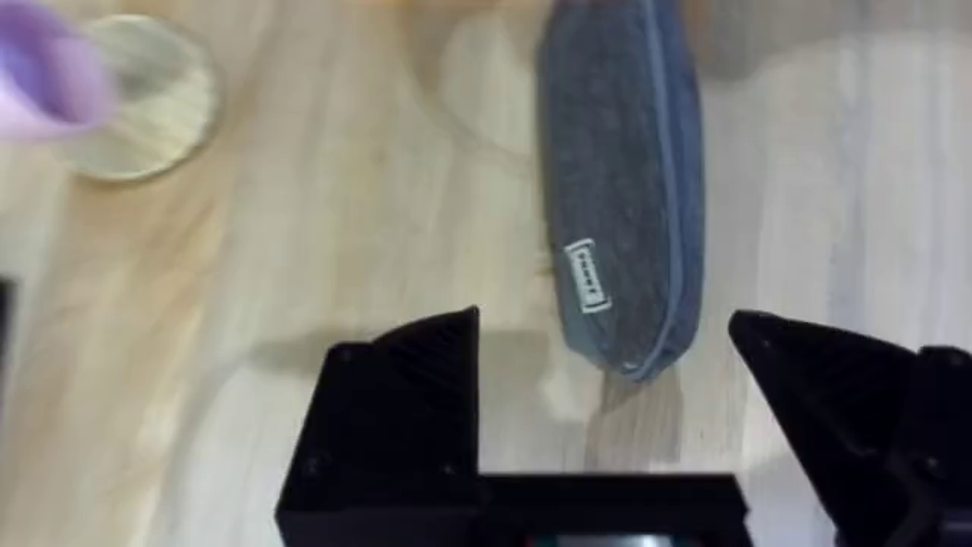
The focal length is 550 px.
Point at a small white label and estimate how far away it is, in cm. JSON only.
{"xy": [596, 303], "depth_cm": 30.7}
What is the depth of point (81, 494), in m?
0.30
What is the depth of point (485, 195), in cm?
33.4
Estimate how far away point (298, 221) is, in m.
0.33
